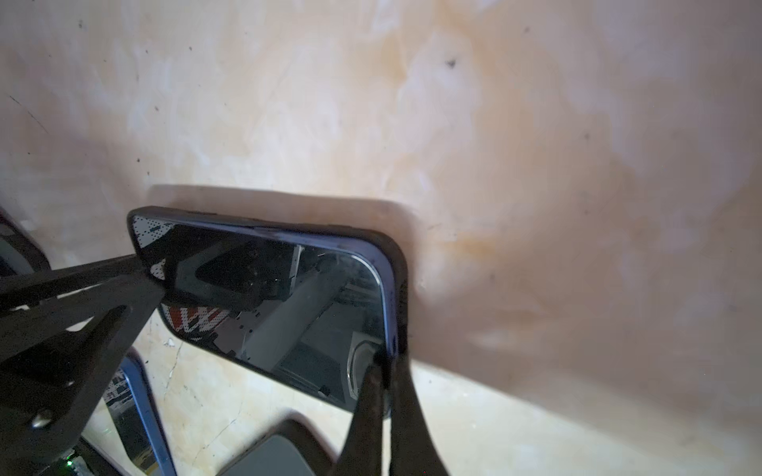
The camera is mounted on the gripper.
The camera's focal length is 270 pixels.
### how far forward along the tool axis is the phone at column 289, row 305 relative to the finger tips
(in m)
Still 0.021 meters.

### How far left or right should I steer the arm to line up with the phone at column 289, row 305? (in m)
0.037 meters to the left.

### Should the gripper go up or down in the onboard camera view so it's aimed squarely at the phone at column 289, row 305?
Looks like up.

